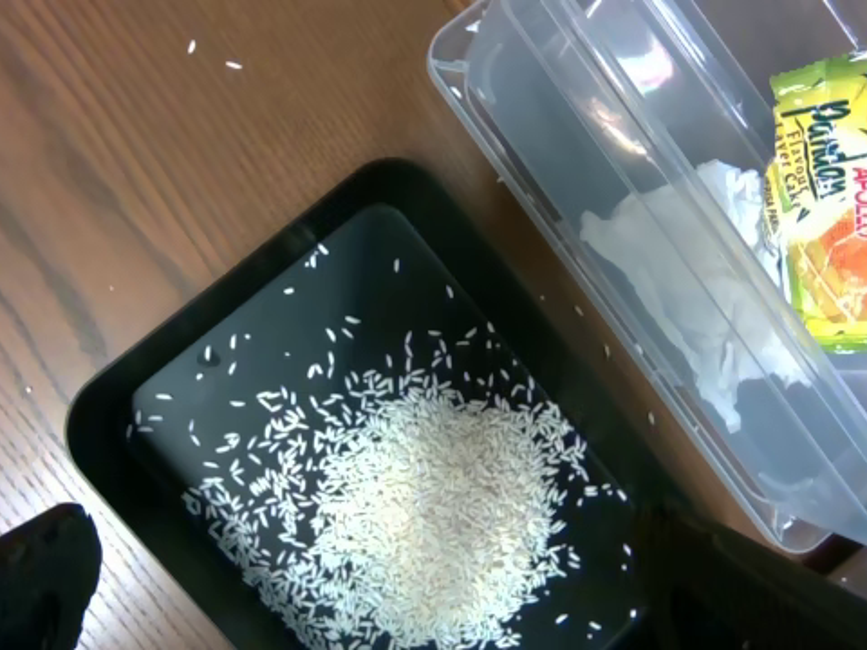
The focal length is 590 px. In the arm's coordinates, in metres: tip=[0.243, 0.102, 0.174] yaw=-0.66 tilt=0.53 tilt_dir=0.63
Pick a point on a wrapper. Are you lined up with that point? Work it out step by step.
Wrapper: pixel (853, 201)
Going straight down, the gripper lands at: (296, 417)
Offset right in the image ≈ 0.239 m
Offset up in the image ≈ 0.100 m
Image right, in the arm's axes = (cos(yaw), sin(yaw)) = (cos(-0.66), sin(-0.66)) = (0.790, -0.613)
Image up, in the arm's axes = (-sin(yaw), cos(yaw)) = (0.613, 0.790)
Move = offset right × image right + offset up × image up = 0.239 × (0.790, -0.613) + 0.100 × (0.613, 0.790) = (0.250, -0.068) m
New position = tip + move = (0.243, 0.102) + (0.250, -0.068) = (0.493, 0.034) m
Length of the move = √(0.250² + (-0.068)²) = 0.259 m
Lined up (within 0.02 m)? 0.259 ≥ 0.02, so no
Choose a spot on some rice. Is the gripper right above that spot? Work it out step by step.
Rice: pixel (438, 497)
Going straight down, the gripper lands at: (296, 417)
Offset right in the image ≈ 0.067 m
Offset up in the image ≈ -0.037 m
Image right, in the arm's axes = (cos(yaw), sin(yaw)) = (cos(-0.66), sin(-0.66)) = (0.790, -0.613)
Image up, in the arm's axes = (-sin(yaw), cos(yaw)) = (0.613, 0.790)
Move = offset right × image right + offset up × image up = 0.067 × (0.790, -0.613) + (-0.037) × (0.613, 0.790) = (0.030, -0.070) m
New position = tip + move = (0.243, 0.102) + (0.030, -0.070) = (0.273, 0.032) m
Length of the move = √(0.030² + (-0.070)²) = 0.076 m
Lined up (within 0.02 m)? 0.076 ≥ 0.02, so no
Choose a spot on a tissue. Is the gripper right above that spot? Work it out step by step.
Tissue: pixel (699, 307)
Going straight down, the gripper lands at: (296, 417)
Offset right in the image ≈ 0.163 m
Offset up in the image ≈ 0.051 m
Image right, in the arm's axes = (cos(yaw), sin(yaw)) = (cos(-0.66), sin(-0.66)) = (0.790, -0.613)
Image up, in the arm's axes = (-sin(yaw), cos(yaw)) = (0.613, 0.790)
Move = offset right × image right + offset up × image up = 0.163 × (0.790, -0.613) + 0.051 × (0.613, 0.790) = (0.160, -0.060) m
New position = tip + move = (0.243, 0.102) + (0.160, -0.060) = (0.403, 0.042) m
Length of the move = √(0.160² + (-0.060)²) = 0.171 m
Lined up (within 0.02 m)? 0.171 ≥ 0.02, so no
